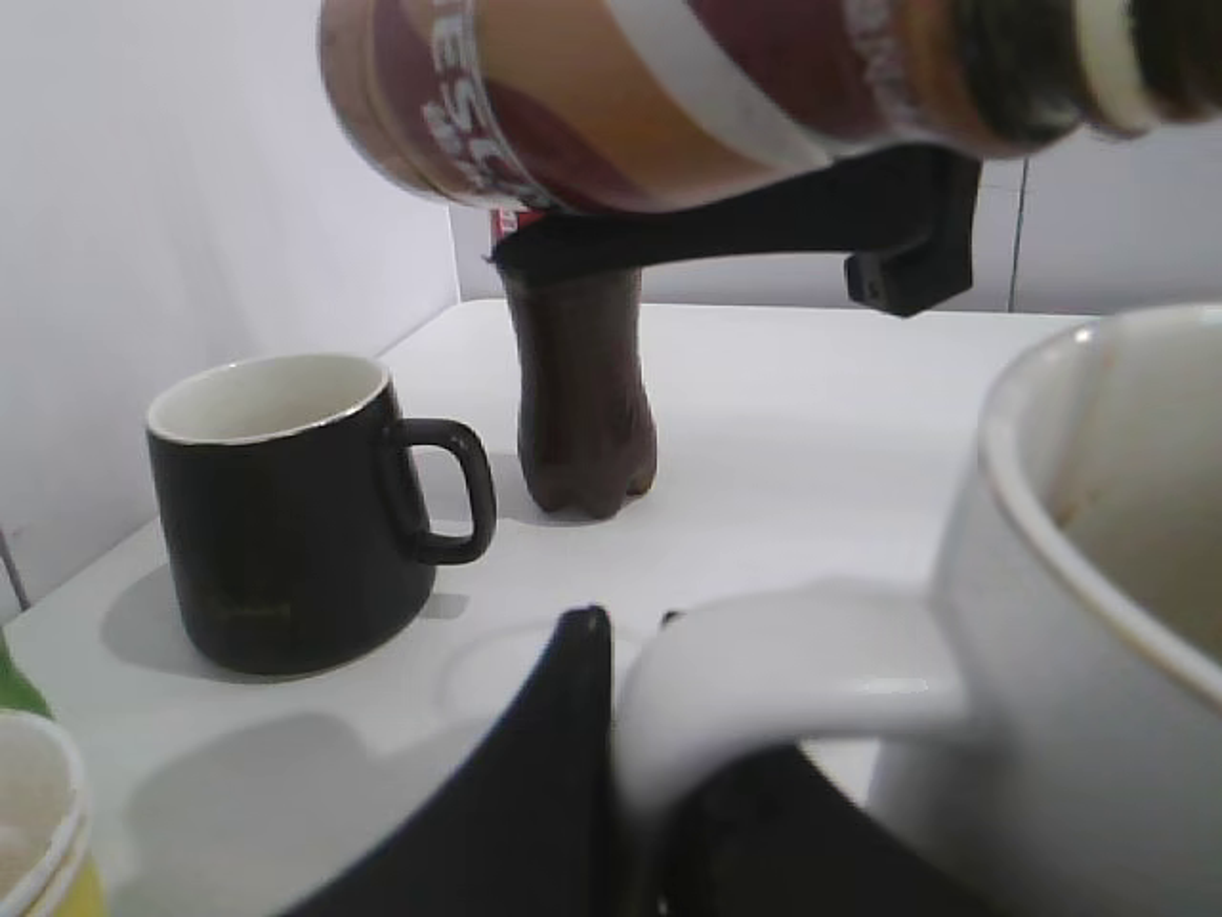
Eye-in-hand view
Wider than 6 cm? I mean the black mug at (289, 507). Yep.
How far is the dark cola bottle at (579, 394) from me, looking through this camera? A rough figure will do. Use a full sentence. Along the camera's viewing axis, the dark cola bottle at (579, 394) is 39 cm out.
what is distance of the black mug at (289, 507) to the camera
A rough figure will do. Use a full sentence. The distance from the camera to the black mug at (289, 507) is 30 cm.
